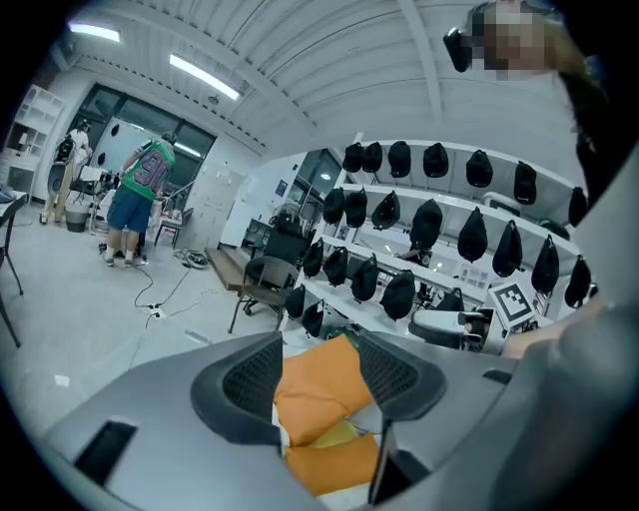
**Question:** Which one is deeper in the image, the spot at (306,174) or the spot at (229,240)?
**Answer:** The spot at (306,174), by depth.

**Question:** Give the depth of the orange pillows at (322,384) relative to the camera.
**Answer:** I'd say 1.7 feet.

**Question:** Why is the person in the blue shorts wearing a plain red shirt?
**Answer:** The shirt isn't plain red; it's a green jersey with a purplish back.

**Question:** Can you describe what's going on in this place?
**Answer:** This is a bright indoor workspace with a pale floor, a ribbed white ceiling and long strip lights. White racks on the right hold rows of dark hanging items, while a couple of people stand near equipment on the left. In the foreground, soft orange items sit between the dark gripper jaws.

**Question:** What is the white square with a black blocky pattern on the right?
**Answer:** It's a printed visual marker, the kind cameras use for tracking.

